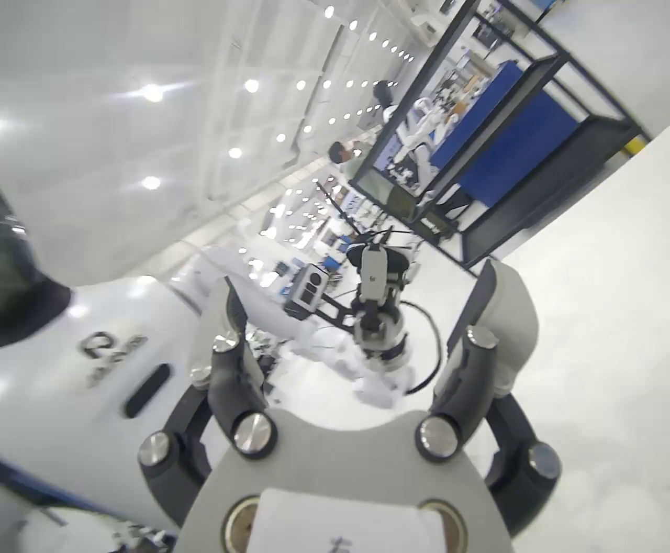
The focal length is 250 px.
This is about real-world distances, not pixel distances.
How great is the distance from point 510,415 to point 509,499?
0.078 feet

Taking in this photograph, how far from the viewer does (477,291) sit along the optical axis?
99mm

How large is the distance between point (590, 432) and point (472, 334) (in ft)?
0.960

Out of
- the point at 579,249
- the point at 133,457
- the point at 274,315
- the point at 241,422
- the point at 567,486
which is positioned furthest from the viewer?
the point at 274,315

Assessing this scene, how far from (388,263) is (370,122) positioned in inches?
315.69

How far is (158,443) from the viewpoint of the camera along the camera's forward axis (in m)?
0.069

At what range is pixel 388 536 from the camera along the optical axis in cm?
4.3

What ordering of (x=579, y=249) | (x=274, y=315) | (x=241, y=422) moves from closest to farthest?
(x=241, y=422) < (x=579, y=249) < (x=274, y=315)

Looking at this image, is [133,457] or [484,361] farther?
[133,457]

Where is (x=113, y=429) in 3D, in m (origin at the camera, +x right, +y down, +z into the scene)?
(-0.242, 0.176, 0.257)

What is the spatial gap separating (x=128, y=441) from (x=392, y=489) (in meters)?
0.355

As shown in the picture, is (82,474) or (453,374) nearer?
(453,374)

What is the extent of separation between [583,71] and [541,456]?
1.192 meters

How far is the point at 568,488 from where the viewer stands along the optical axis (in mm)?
214

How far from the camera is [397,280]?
273 mm

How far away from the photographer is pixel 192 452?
0.071m

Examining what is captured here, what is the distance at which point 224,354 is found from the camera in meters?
0.083

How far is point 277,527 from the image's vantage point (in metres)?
0.044

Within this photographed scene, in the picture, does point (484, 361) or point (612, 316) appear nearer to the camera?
point (484, 361)

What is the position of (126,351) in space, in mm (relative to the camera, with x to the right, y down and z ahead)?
(-250, 99, 291)

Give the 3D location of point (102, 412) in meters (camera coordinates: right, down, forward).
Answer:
(-0.252, 0.155, 0.254)

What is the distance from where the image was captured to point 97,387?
0.844 ft

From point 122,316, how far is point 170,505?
347 millimetres
